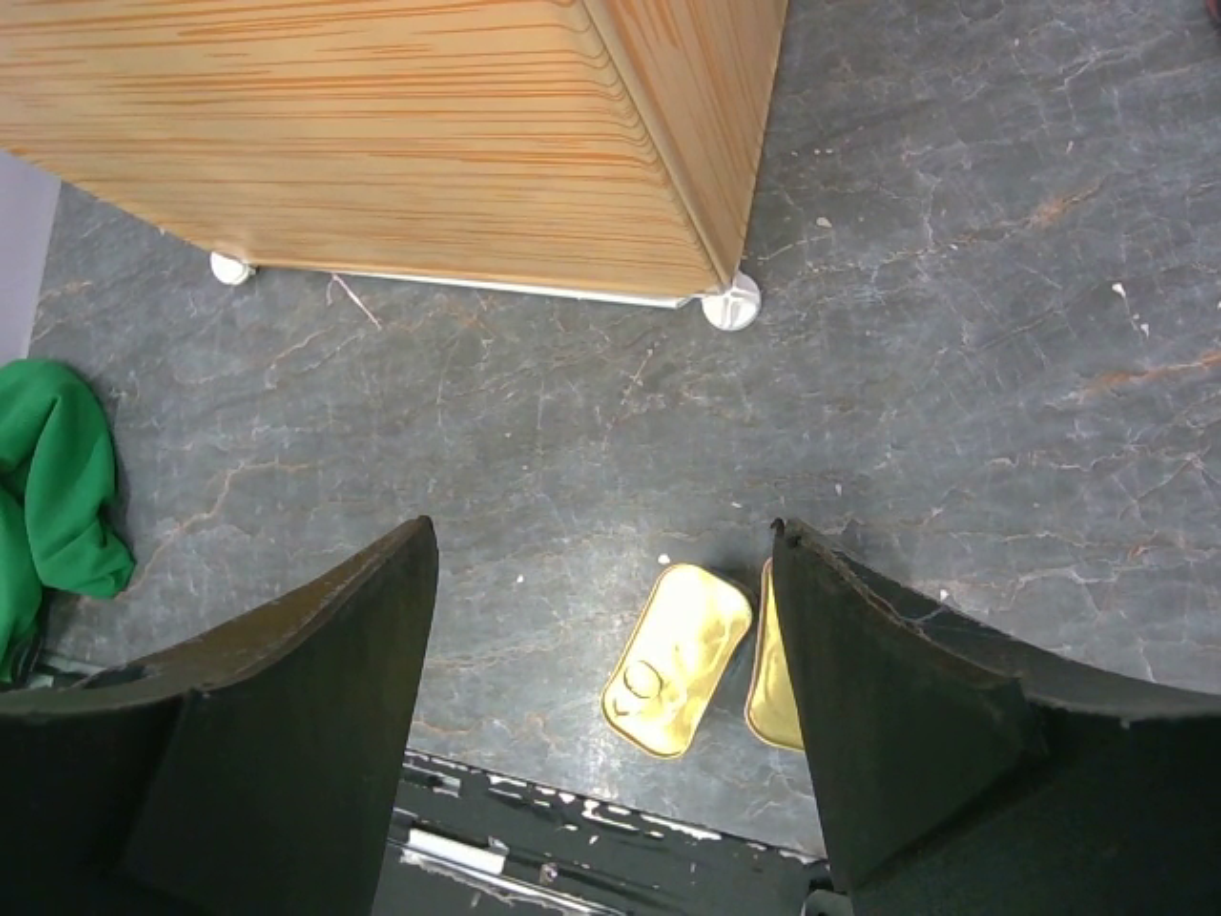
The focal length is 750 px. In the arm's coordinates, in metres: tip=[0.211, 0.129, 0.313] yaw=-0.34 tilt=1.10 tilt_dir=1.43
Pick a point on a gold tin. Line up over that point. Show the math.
Gold tin: at (693, 624)
Going straight down, the gripper lands at: (792, 574)
Error right in the image ≈ -0.048 m
Error up in the image ≈ -0.027 m
Image right, in the arm's axes = (cos(yaw), sin(yaw)) = (cos(-0.34), sin(-0.34)) = (0.943, -0.333)
Image up, in the arm's axes = (-sin(yaw), cos(yaw)) = (0.333, 0.943)
Move = error right × image right + error up × image up = -0.048 × (0.943, -0.333) + (-0.027) × (0.333, 0.943) = (-0.054, -0.009) m
Target = tip + move = (0.211, 0.129) + (-0.054, -0.009) = (0.157, 0.120) m
Distance to move = √((-0.054)² + (-0.009)²) = 0.055 m
Already lined up (within 0.02 m)? 0.055 ≥ 0.02, so no
